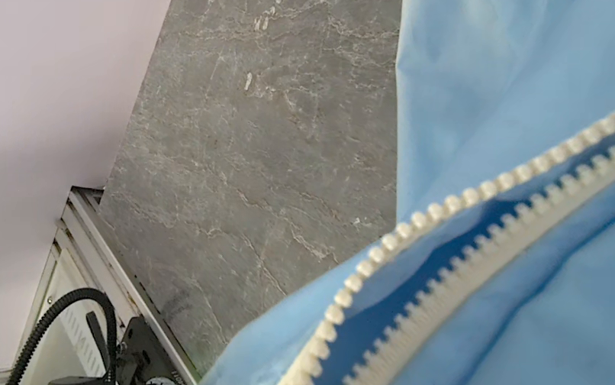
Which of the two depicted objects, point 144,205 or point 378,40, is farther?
point 144,205

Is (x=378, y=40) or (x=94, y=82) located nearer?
(x=378, y=40)

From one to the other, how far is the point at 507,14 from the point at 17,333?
2.255 ft

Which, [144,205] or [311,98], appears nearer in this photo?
[311,98]

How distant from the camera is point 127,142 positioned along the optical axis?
1.838 ft

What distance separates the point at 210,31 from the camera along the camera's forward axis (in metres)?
0.483

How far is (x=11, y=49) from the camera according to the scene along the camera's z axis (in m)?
0.495

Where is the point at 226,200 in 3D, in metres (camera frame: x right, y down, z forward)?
(-0.074, 0.006, 0.447)

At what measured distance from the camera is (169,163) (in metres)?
0.506

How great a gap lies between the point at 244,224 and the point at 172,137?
13.7 cm

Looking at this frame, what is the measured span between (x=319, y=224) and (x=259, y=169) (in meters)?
0.075

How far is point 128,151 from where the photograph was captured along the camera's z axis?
0.556 m

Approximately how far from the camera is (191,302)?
46.2cm

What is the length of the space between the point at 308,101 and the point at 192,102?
0.147 meters

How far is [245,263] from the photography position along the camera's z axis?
0.425 m

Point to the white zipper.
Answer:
(524, 176)

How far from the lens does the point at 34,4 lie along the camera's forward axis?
0.491 metres

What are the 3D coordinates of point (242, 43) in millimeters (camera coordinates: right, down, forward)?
(-60, -125, 452)
